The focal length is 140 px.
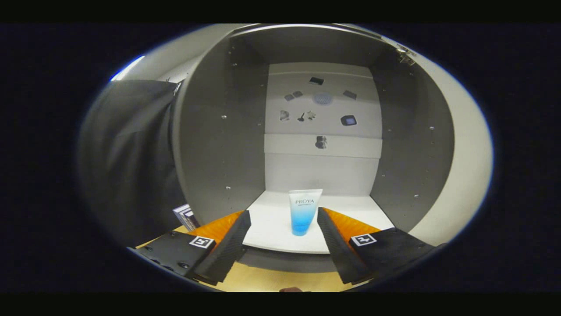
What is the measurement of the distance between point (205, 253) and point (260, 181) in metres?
0.386

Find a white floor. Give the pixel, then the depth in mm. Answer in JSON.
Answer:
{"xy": [268, 224], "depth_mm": 300}

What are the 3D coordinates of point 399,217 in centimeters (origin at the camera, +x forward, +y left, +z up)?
(22.8, -26.6, -14.2)

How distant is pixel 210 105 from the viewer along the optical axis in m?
0.193

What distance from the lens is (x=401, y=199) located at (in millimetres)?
238

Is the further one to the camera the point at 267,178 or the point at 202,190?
the point at 267,178

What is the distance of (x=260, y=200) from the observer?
0.413 m

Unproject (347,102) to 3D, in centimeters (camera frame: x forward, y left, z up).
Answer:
(37.4, -19.6, 21.8)

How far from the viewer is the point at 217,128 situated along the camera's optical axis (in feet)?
0.730

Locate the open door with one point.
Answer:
[460,166]

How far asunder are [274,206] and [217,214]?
0.600 feet

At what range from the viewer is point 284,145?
443 millimetres

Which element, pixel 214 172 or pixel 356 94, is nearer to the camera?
pixel 214 172

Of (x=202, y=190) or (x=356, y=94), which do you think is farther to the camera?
(x=356, y=94)

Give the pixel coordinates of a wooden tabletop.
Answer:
[263,280]

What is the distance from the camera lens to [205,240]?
0.239 feet

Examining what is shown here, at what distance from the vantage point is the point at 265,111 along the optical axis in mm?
432

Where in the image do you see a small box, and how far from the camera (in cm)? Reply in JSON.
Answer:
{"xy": [186, 215], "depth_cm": 36.9}

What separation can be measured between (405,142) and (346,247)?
0.990ft

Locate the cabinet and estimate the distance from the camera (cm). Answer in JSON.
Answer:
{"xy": [219, 144], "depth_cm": 23.3}

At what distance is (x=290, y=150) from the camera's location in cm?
44.4

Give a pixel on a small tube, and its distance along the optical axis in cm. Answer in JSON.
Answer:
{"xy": [303, 215], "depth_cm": 23.2}

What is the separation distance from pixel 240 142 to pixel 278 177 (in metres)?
0.214
